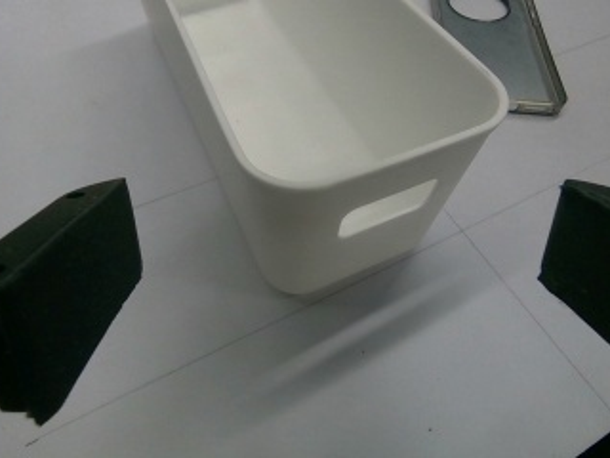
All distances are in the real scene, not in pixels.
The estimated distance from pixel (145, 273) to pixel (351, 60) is 159 millimetres.
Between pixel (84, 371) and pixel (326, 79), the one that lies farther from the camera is pixel (326, 79).
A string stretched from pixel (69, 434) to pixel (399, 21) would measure 222 millimetres.
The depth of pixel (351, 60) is 231 millimetres.
